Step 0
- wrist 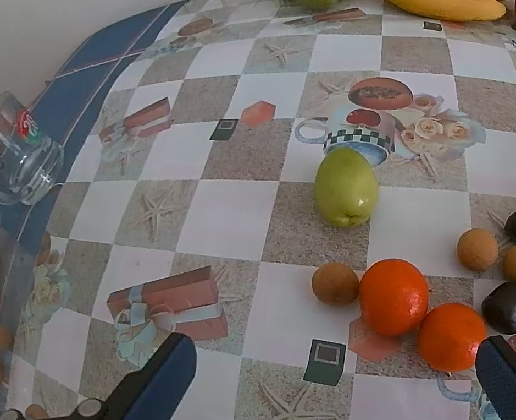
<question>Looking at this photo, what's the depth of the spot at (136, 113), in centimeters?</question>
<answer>34.2 centimetres</answer>
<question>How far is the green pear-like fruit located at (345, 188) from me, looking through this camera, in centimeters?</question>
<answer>18.6 centimetres</answer>
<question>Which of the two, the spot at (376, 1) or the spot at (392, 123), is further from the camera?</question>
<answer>the spot at (376, 1)</answer>
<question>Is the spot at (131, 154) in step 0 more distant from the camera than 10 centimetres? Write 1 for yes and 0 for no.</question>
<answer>1</answer>
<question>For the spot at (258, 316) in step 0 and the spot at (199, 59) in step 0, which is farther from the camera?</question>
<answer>the spot at (199, 59) in step 0</answer>
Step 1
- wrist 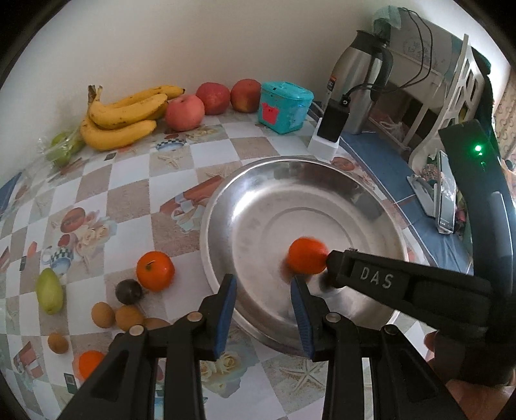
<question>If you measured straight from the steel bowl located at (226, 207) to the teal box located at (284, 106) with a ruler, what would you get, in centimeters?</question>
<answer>21.7 centimetres</answer>
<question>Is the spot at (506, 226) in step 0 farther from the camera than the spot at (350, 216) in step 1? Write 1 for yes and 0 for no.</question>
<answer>0</answer>
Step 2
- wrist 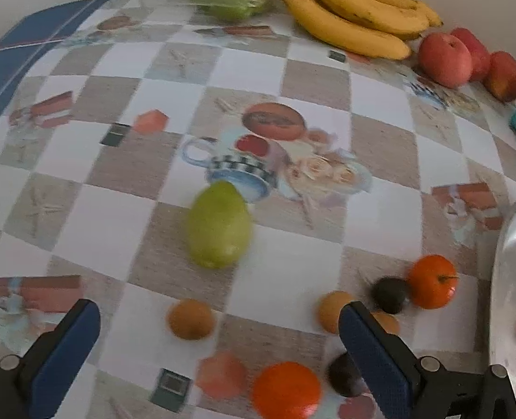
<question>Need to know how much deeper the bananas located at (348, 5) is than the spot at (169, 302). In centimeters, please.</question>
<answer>8.5 centimetres</answer>
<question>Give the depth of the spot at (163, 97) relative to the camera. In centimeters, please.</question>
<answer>23.8 centimetres</answer>
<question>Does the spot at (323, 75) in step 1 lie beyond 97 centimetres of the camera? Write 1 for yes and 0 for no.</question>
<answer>0</answer>
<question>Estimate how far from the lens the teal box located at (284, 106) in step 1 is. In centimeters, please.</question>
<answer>29.2 centimetres</answer>
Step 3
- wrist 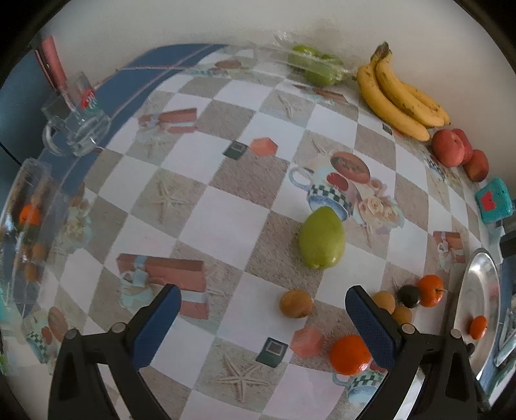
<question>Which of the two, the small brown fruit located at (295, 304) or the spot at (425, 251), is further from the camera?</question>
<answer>the spot at (425, 251)</answer>
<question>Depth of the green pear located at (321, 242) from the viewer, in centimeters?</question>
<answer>14.4 centimetres</answer>
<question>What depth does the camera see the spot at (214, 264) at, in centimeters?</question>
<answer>16.5 centimetres</answer>
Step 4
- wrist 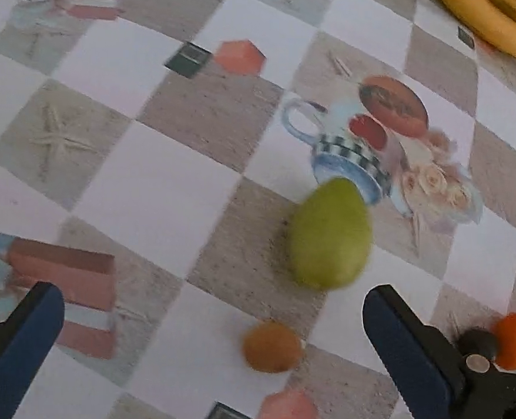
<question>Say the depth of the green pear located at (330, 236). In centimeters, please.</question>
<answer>15.1 centimetres</answer>
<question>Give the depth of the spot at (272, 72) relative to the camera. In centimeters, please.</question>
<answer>20.8 centimetres</answer>
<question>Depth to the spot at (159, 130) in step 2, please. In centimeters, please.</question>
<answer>22.2 centimetres</answer>
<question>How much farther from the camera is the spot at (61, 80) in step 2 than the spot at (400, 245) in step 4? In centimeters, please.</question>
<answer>5.2 centimetres</answer>
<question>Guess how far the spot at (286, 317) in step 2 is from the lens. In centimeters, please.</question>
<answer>16.8 centimetres</answer>
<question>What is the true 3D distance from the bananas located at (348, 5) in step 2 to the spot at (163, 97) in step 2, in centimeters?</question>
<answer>22.9 centimetres</answer>
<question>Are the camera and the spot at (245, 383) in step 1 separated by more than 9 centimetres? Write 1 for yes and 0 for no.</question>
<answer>1</answer>
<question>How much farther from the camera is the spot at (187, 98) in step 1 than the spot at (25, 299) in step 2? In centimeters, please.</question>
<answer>12.2 centimetres</answer>
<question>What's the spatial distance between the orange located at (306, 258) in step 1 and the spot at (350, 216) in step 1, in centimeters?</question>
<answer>11.7 centimetres</answer>
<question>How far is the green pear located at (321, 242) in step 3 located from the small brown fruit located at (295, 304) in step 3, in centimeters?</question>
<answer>5.1 centimetres</answer>
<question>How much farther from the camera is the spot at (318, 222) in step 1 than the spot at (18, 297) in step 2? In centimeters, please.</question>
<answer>8.7 centimetres</answer>
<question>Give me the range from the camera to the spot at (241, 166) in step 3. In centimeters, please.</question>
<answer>19.9 centimetres</answer>
